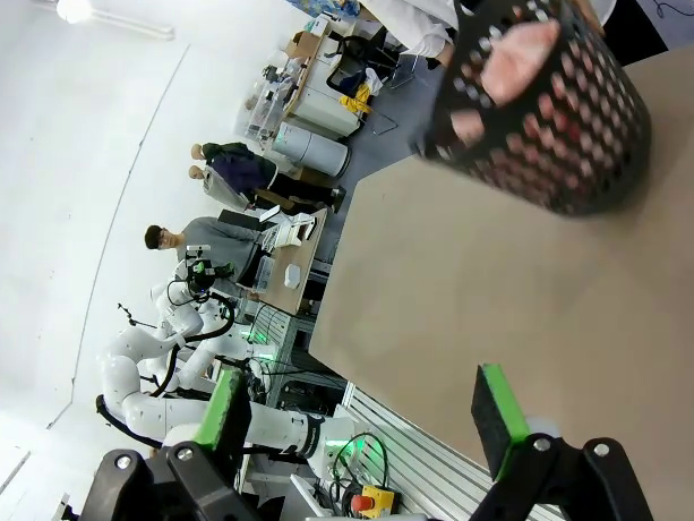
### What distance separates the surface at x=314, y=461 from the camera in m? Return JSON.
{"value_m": 1.07}

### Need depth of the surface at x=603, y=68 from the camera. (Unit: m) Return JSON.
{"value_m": 0.33}

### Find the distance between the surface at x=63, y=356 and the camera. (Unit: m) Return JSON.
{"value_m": 3.56}

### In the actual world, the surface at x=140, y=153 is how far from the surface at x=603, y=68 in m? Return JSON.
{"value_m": 4.38}

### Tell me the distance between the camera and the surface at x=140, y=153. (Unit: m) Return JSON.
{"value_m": 3.85}

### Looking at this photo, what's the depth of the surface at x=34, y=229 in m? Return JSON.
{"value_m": 3.39}

